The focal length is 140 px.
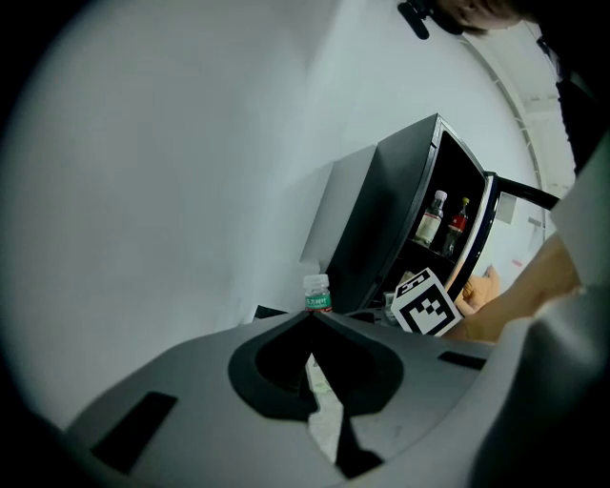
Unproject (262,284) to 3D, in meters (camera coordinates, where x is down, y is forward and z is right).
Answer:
(0.212, 0.671, -0.223)

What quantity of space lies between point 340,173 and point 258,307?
2.555 ft

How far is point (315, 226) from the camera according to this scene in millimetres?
684

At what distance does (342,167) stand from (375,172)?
0.15m

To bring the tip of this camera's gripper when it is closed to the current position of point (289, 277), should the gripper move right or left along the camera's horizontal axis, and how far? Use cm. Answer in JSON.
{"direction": "left", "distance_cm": 9.8}

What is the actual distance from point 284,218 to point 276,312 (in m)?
0.50

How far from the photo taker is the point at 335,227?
0.69 metres

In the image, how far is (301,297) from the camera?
2.336 feet

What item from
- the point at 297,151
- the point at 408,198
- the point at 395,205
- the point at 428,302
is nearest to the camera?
the point at 428,302

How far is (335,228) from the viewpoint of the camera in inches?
27.33

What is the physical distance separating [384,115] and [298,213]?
0.65 metres

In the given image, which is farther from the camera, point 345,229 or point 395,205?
point 345,229

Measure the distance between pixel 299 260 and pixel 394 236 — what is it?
41.9 cm

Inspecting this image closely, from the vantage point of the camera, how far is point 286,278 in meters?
0.67

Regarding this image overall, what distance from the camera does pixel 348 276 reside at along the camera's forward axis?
1.736 ft

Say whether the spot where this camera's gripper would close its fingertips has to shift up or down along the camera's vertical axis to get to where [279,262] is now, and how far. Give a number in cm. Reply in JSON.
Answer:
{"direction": "down", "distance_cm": 4.3}

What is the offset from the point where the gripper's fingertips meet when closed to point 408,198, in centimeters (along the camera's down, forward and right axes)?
(-16.6, 21.9, 25.6)

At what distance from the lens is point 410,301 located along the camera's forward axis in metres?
0.13

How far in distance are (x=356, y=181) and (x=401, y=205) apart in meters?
0.34

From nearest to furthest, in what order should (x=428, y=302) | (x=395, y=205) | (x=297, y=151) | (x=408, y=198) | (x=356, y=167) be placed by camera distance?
(x=428, y=302), (x=408, y=198), (x=395, y=205), (x=297, y=151), (x=356, y=167)

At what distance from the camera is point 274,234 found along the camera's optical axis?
60.7 cm

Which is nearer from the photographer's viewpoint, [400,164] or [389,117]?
[400,164]

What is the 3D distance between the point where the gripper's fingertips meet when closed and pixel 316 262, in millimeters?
606

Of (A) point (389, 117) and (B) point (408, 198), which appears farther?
(A) point (389, 117)

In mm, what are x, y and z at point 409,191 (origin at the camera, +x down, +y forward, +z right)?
(-135, 330, 272)

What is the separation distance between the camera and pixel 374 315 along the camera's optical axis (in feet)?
0.67

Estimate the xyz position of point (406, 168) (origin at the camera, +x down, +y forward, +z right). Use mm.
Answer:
(-218, 355, 293)
